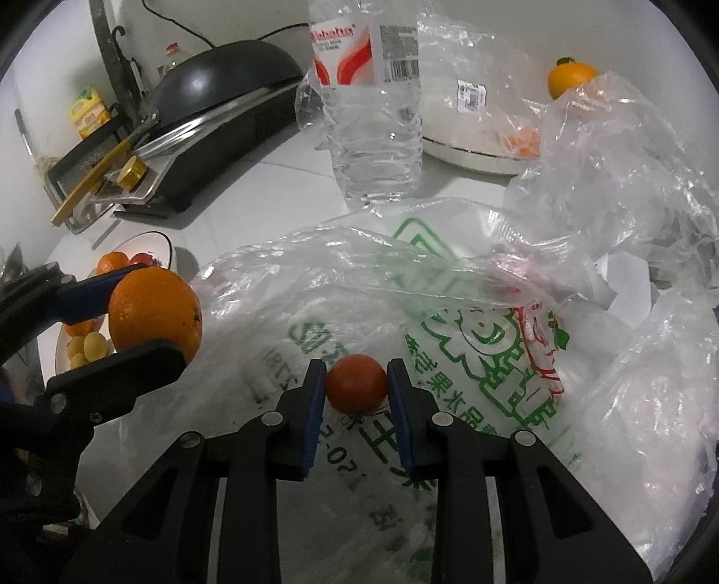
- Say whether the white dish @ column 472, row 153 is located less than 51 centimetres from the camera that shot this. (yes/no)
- Yes.
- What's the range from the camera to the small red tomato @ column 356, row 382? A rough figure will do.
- Around 11 centimetres.
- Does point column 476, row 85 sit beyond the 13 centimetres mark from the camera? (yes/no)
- Yes.
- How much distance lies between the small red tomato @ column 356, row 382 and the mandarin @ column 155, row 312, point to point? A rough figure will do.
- Around 8 centimetres.
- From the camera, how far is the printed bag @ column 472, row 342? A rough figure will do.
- Around 14 centimetres.
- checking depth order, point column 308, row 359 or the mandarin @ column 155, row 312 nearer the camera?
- The mandarin @ column 155, row 312.
